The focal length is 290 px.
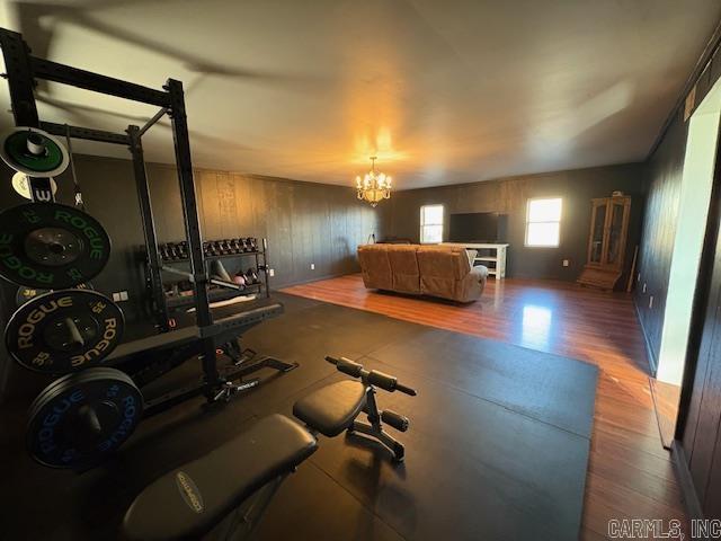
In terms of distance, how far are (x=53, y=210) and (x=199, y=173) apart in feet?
13.4

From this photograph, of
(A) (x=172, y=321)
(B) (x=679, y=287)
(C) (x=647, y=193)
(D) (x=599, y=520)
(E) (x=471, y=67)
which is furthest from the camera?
(C) (x=647, y=193)

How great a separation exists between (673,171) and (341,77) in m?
3.20

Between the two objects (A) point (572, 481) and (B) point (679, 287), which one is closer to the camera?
(A) point (572, 481)

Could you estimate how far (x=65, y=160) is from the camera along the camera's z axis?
4.90 ft

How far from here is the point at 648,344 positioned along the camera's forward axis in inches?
114

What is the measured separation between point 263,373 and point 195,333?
2.69ft

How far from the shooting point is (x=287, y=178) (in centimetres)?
625

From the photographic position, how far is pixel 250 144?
3621mm

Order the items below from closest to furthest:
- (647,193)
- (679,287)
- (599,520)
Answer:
(599,520) < (679,287) < (647,193)

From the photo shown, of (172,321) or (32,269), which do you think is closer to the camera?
(32,269)

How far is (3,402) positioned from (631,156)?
8.18 meters

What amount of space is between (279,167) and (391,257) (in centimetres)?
253

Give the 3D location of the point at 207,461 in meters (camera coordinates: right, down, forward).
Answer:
(-0.53, 0.66, 0.99)

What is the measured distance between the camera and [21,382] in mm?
2580

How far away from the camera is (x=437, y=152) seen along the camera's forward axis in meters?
4.16

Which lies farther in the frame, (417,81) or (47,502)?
(417,81)

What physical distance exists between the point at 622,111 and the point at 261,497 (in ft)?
13.3

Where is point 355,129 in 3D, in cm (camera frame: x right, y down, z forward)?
(-6, -154, 311)

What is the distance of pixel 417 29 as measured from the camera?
1536 mm

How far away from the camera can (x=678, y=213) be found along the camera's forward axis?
7.46 feet

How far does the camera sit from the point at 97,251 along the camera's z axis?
1.52 m

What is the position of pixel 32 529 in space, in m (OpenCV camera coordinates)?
(-1.50, 1.18, 1.30)
